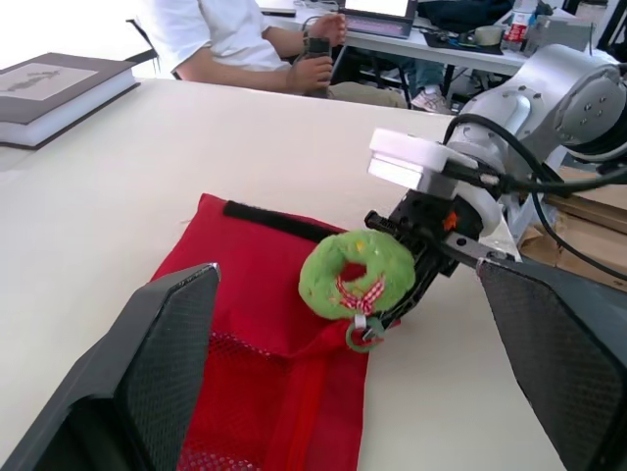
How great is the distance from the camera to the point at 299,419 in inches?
9.31

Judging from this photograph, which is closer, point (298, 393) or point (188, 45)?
point (298, 393)

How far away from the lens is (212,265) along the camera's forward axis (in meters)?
0.099

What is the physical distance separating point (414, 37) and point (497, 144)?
1110mm

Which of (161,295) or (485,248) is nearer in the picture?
(161,295)

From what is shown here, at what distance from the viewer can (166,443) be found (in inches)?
2.68

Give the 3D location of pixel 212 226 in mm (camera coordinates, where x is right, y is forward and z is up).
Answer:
(-88, 322, 10)

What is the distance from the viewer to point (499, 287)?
0.094 metres

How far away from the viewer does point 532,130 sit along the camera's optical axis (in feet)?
0.870

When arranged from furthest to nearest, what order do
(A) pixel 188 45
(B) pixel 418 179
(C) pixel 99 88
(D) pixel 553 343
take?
(A) pixel 188 45
(C) pixel 99 88
(B) pixel 418 179
(D) pixel 553 343

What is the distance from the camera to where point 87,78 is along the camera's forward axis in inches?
23.31

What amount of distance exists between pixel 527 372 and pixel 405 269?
151 mm

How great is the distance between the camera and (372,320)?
0.239 meters

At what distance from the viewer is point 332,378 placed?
261 millimetres

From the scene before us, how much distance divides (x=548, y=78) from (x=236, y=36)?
0.910 metres

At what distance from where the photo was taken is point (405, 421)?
0.824ft

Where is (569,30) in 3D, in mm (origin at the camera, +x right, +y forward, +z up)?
(705, 1061, 579)

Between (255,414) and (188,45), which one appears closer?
(255,414)

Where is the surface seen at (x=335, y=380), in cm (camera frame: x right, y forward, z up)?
(1.3, 26.0, -9.6)

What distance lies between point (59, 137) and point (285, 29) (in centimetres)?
78.4

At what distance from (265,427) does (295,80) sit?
36.10 inches

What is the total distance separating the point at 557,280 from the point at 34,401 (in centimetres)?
29.0

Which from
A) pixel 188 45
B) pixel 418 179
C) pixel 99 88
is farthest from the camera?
pixel 188 45
